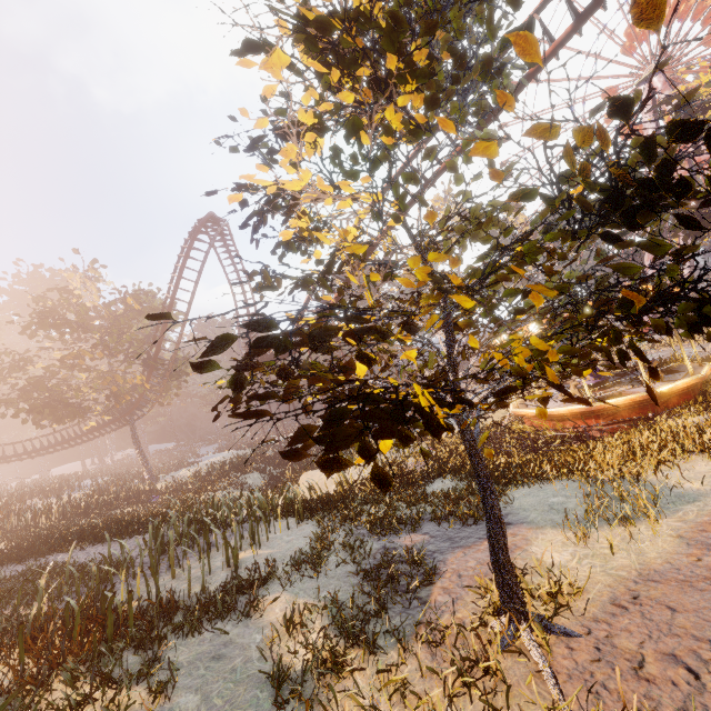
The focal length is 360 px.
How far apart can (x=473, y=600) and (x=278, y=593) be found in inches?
135

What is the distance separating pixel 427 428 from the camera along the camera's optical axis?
2213 mm

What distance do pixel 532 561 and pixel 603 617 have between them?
143cm

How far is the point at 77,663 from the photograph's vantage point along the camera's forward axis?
16.1ft

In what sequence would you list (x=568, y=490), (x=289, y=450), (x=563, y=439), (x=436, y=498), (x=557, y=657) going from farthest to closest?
(x=563, y=439), (x=436, y=498), (x=568, y=490), (x=557, y=657), (x=289, y=450)

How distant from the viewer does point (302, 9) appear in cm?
280

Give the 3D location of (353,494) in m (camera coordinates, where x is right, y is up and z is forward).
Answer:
(-0.05, -4.58, 11.68)

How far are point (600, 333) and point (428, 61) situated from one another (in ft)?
9.96

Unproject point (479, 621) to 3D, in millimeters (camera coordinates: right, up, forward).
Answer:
(1601, -3438, 4594)

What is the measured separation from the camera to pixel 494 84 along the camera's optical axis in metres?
3.62

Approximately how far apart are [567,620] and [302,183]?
5.93m

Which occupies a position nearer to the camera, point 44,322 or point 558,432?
point 558,432

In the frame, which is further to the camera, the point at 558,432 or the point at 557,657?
the point at 558,432

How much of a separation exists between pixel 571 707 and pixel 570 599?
1.92 m

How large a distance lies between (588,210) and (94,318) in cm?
4545

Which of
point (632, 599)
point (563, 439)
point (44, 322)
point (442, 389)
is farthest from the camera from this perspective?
point (44, 322)

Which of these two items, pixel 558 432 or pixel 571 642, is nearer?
pixel 571 642

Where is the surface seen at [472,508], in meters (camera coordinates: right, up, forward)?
(2.54, -3.31, 7.71)

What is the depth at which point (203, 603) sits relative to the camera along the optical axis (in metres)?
5.98

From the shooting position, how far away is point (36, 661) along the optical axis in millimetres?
5215

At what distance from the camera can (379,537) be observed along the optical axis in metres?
7.68

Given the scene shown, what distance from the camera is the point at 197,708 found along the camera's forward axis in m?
4.04

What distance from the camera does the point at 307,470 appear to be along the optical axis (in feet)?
75.9
